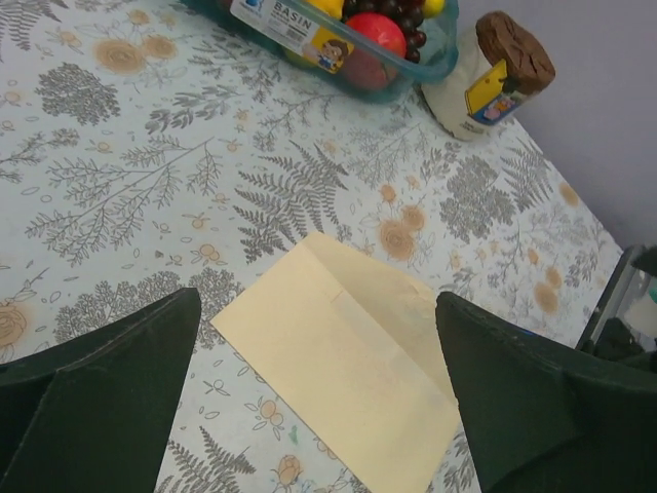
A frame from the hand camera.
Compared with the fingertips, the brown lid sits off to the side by 206 mm to the right.
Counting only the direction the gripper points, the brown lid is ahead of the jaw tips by 385 mm.
